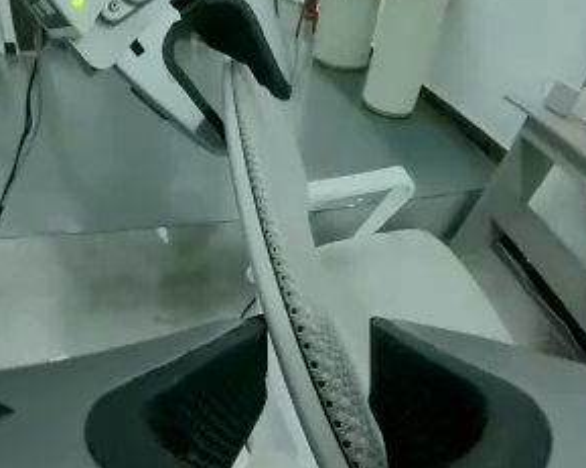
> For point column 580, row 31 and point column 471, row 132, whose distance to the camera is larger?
point column 471, row 132
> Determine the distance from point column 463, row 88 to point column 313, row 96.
0.80m
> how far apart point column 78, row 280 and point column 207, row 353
0.99m
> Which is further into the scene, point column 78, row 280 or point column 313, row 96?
point column 313, row 96
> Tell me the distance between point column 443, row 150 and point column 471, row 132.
0.27m
